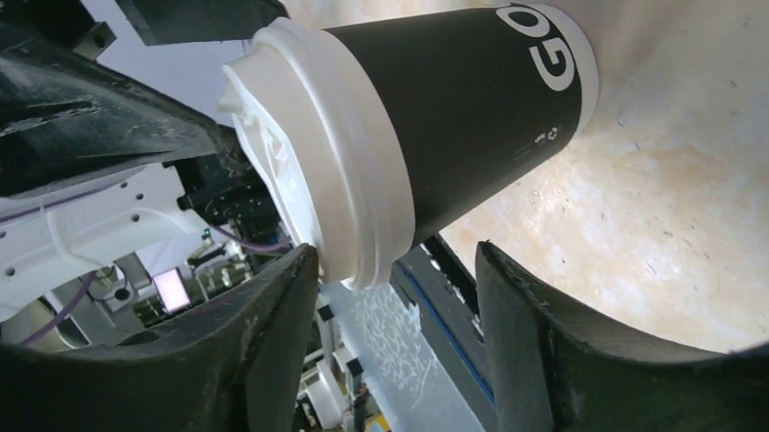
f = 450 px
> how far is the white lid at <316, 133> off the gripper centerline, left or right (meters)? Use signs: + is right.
-0.020
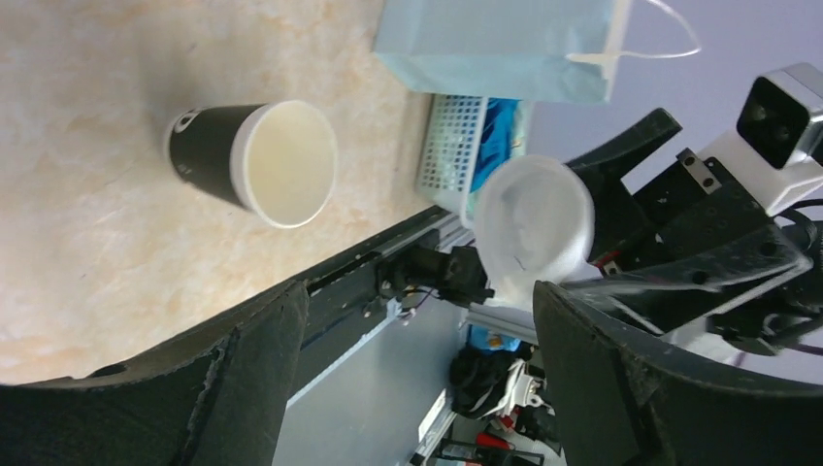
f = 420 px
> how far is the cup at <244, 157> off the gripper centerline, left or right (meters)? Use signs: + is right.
-0.106
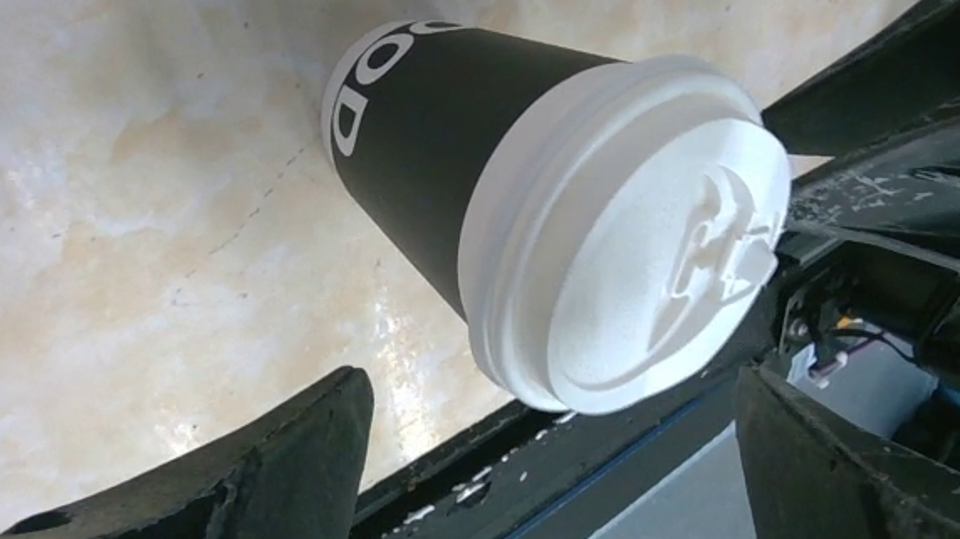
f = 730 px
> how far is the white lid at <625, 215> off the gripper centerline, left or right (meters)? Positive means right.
0.015
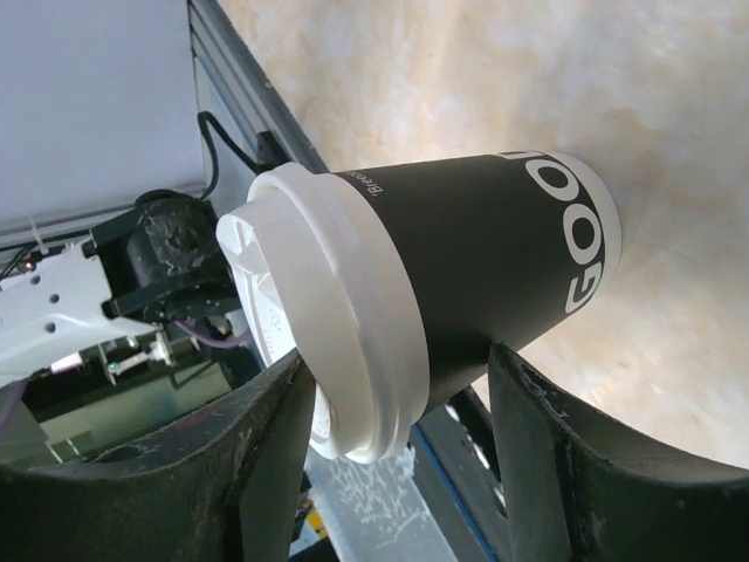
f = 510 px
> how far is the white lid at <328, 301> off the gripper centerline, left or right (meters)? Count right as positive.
-0.016
